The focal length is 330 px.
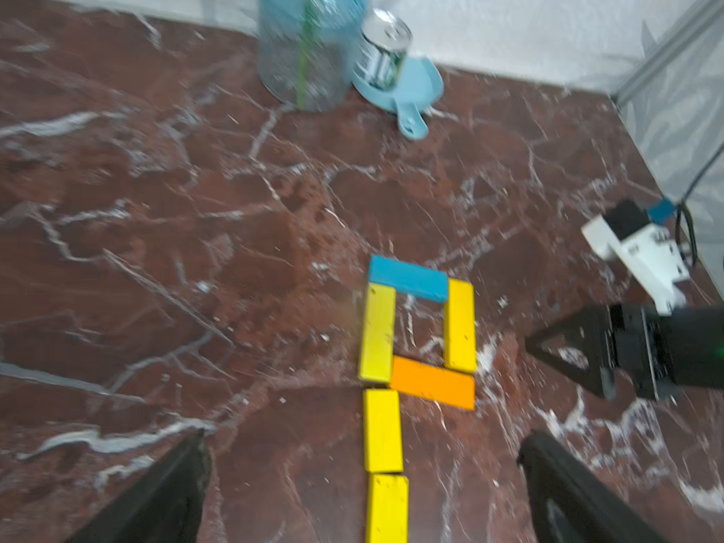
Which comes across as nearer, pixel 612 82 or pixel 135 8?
pixel 135 8

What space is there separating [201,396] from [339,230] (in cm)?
20.3

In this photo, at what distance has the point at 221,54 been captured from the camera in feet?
1.43

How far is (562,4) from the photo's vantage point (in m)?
0.54

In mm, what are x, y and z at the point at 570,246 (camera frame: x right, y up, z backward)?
(297, 34, -471)

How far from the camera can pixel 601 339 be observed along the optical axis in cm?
25.7

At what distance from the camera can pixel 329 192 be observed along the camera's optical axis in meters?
0.40

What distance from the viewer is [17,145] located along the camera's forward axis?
1.063ft

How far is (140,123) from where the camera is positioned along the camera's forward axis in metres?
0.37

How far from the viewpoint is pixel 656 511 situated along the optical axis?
0.35 meters

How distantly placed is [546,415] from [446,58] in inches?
21.78

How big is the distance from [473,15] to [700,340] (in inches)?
20.99

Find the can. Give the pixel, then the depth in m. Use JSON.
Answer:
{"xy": [382, 49], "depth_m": 0.430}

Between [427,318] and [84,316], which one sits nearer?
[84,316]

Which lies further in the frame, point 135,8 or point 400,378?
point 135,8

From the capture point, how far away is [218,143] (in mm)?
383

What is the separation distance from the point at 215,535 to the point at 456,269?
0.33m

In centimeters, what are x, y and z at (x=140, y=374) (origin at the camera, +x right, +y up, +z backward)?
(-18.2, -7.9, -28.1)
